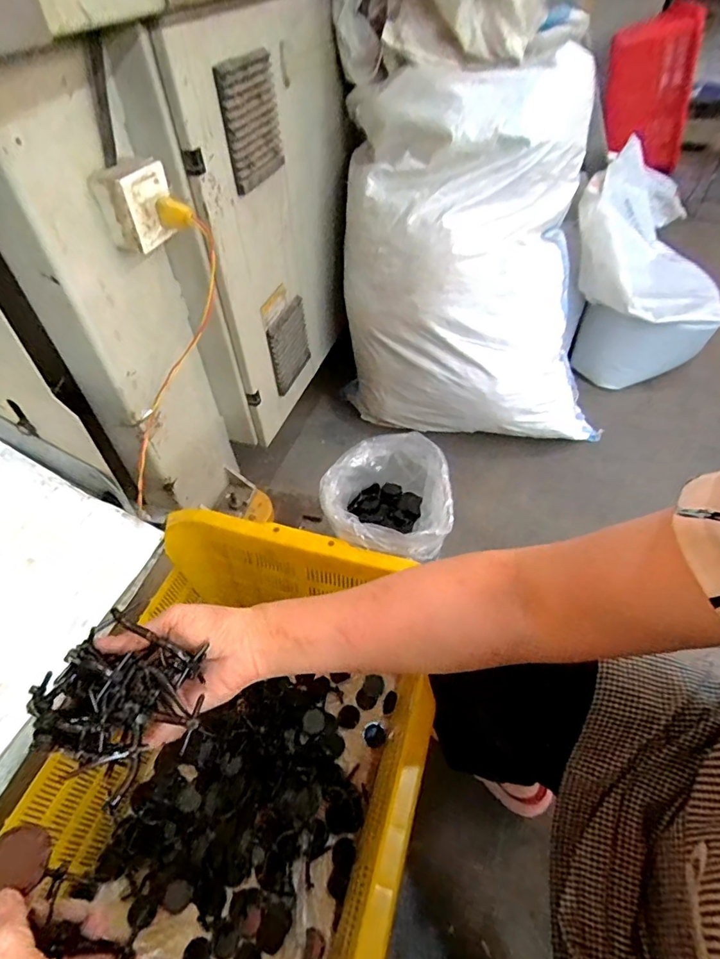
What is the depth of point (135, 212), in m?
0.58
